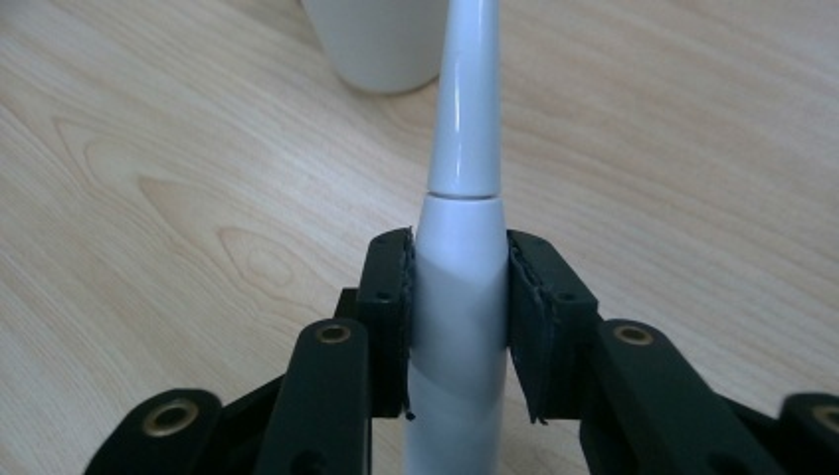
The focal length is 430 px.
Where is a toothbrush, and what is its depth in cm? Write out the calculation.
Location: (458, 327)
Edge pixels: (417, 236), (506, 239)
Size in pixels = √((506 − 417)² + (239 − 236)²) = 89 px
Physical size ≈ 1.9 cm
Depth = focal length × physical size ÷ size in pixels = 430 × 1.9 ÷ 89 = 9.2 cm
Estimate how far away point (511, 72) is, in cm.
21.4
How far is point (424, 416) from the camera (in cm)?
9.7
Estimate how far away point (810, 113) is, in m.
0.191
